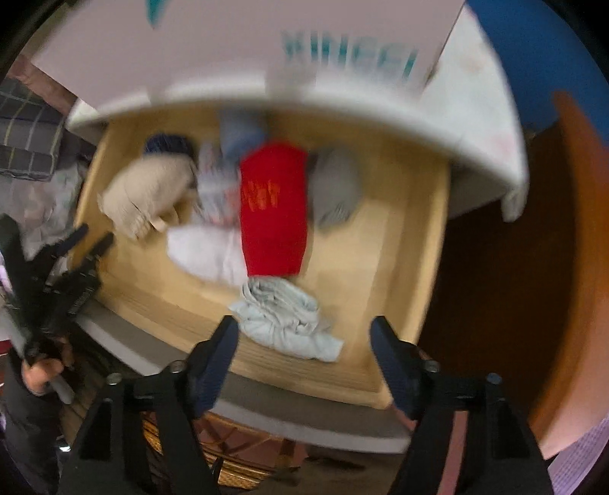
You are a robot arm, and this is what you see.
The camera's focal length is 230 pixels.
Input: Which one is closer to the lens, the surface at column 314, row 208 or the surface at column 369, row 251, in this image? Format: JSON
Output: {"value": "surface at column 314, row 208"}
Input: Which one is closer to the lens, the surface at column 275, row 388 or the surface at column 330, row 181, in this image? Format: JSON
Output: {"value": "surface at column 275, row 388"}
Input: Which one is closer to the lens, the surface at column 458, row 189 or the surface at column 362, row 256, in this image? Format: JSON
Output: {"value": "surface at column 458, row 189"}
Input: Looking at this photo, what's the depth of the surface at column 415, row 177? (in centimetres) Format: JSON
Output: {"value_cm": 22.5}
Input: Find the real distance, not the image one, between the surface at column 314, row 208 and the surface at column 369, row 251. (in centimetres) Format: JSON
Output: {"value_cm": 8.1}
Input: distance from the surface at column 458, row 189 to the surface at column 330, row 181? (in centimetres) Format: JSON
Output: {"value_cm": 12.3}
